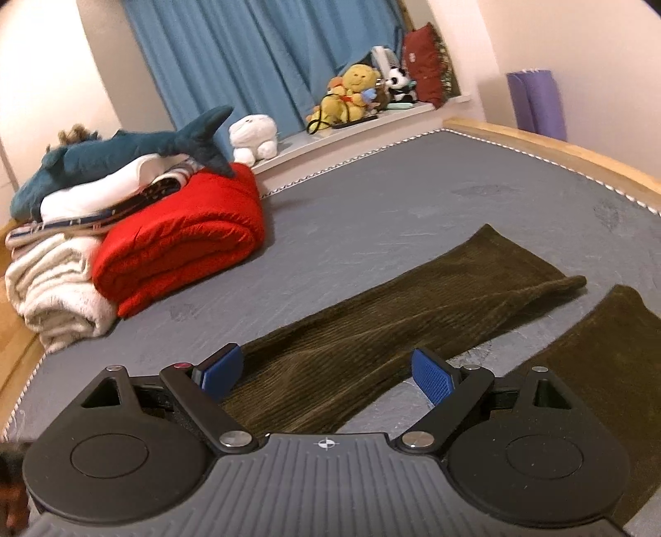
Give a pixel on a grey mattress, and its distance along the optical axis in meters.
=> (372, 215), 0.808 meters
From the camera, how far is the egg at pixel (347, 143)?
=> no egg visible
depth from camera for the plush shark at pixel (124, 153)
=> approximately 0.858 meters
